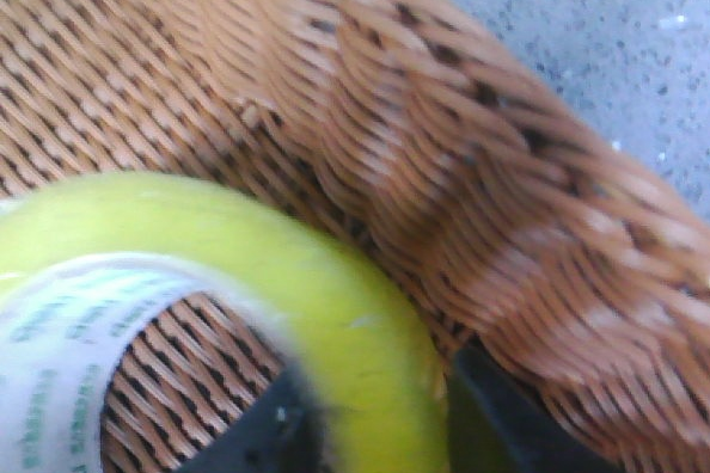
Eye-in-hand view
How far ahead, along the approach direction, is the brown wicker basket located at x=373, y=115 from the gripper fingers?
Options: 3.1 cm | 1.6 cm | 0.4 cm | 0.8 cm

3.1 cm

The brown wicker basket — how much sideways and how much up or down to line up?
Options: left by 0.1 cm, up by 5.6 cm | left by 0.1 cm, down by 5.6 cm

left by 0.1 cm, up by 5.6 cm

